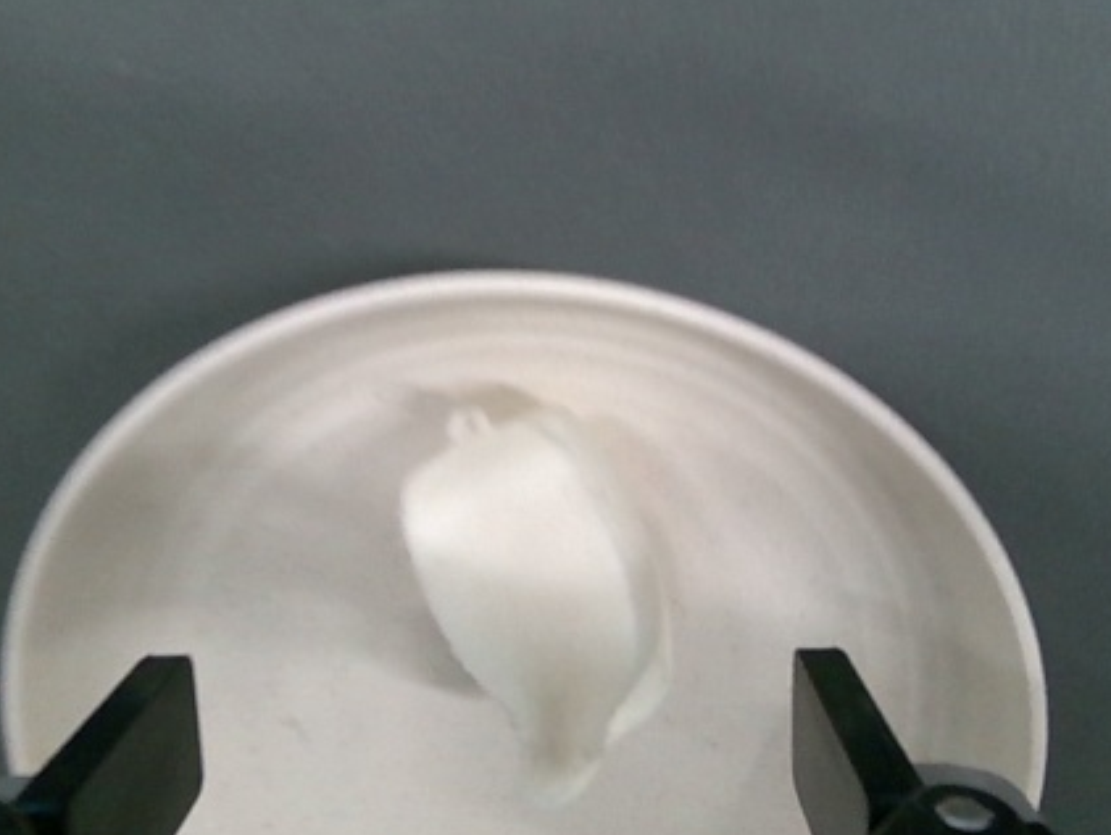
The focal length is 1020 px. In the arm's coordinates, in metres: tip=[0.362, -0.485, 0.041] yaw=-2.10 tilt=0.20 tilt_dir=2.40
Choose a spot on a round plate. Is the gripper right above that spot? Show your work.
Round plate: at (243, 454)
Spot straight below the gripper: (517, 603)
Gap right in the picture ≈ -0.050 m
Gap up in the picture ≈ 0.031 m
Picture right, in the arm's axes = (cos(yaw), sin(yaw)) = (cos(-2.10), sin(-2.10)) = (-0.505, -0.863)
Picture up, in the arm's axes = (-sin(yaw), cos(yaw)) = (0.863, -0.505)
Move = gap right × picture right + gap up × picture up = -0.050 × (-0.505, -0.863) + 0.031 × (0.863, -0.505) = (0.052, 0.027) m
New position = tip + move = (0.362, -0.485) + (0.052, 0.027) = (0.414, -0.458) m
Distance to move = √(0.052² + 0.027²) = 0.059 m
Lined up (within 0.02 m)? 0.059 ≥ 0.02, so no
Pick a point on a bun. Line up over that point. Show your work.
Bun: at (533, 599)
Spot straight below the gripper: (517, 603)
Gap right in the picture ≈ 0.003 m
Gap up in the picture ≈ 0.001 m
Picture right, in the arm's axes = (cos(yaw), sin(yaw)) = (cos(-2.10), sin(-2.10)) = (-0.505, -0.863)
Picture up, in the arm's axes = (-sin(yaw), cos(yaw)) = (0.863, -0.505)
Move = gap right × picture right + gap up × picture up = 0.003 × (-0.505, -0.863) + 0.001 × (0.863, -0.505) = (-0.001, -0.003) m
New position = tip + move = (0.362, -0.485) + (-0.001, -0.003) = (0.361, -0.488) m
Distance to move = √((-0.001)² + (-0.003)²) = 0.003 m
Lined up before moving (within 0.02 m)? 0.003 < 0.02, so yes
